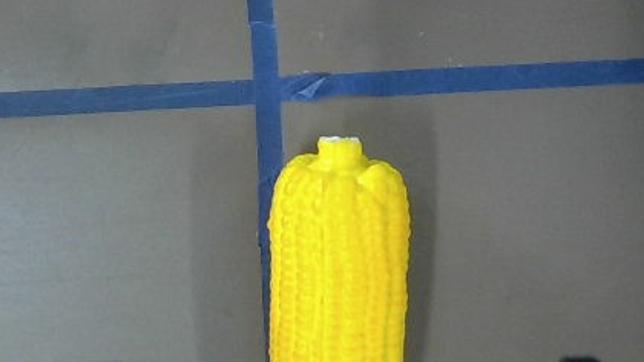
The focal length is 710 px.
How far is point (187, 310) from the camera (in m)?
0.286
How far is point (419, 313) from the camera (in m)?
0.288
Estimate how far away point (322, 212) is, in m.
0.237
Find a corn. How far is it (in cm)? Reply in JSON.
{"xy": [339, 217], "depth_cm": 23.6}
